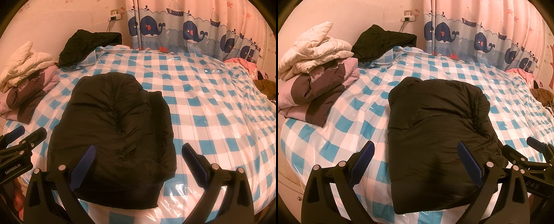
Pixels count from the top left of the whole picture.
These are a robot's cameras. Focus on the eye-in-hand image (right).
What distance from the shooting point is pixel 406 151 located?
18.6 cm

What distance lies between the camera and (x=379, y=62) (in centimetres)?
72.4

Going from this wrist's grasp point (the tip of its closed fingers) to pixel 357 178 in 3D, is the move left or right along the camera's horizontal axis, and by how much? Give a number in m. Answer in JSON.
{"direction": "left", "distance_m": 0.048}

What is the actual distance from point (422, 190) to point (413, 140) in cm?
9.5

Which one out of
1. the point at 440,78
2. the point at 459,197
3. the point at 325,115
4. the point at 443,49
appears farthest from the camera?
the point at 443,49

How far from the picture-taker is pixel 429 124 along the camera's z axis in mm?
210

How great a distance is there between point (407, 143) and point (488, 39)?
125.4cm

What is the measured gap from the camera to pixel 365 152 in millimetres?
90

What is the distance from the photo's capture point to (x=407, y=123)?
0.235 metres

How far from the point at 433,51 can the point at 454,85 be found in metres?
0.914

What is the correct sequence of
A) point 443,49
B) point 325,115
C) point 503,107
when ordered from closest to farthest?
1. point 325,115
2. point 503,107
3. point 443,49

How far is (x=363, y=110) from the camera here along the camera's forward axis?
386 millimetres

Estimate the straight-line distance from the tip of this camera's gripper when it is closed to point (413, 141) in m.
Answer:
0.068

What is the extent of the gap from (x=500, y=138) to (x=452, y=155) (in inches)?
13.84

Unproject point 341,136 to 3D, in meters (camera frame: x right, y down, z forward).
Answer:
(-0.243, 0.080, 0.282)

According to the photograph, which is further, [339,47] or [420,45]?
[420,45]

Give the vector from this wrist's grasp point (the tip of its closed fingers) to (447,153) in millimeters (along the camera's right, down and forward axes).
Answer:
(51, 32, 27)

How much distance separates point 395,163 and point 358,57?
2.382 feet

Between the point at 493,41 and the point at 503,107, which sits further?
the point at 493,41

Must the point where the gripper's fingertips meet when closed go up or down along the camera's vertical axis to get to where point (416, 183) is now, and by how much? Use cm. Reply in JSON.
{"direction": "down", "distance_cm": 8.0}

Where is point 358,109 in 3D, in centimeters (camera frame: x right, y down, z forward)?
(-23.2, -1.5, 39.4)

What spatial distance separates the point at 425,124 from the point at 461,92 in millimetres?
122

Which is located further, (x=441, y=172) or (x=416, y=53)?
(x=416, y=53)

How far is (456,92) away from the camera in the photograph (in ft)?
0.799

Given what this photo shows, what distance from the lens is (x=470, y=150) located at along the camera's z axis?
90 mm

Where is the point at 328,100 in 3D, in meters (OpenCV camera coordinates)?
(-0.303, -0.043, 0.277)

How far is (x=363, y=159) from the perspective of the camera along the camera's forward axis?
3.29 inches
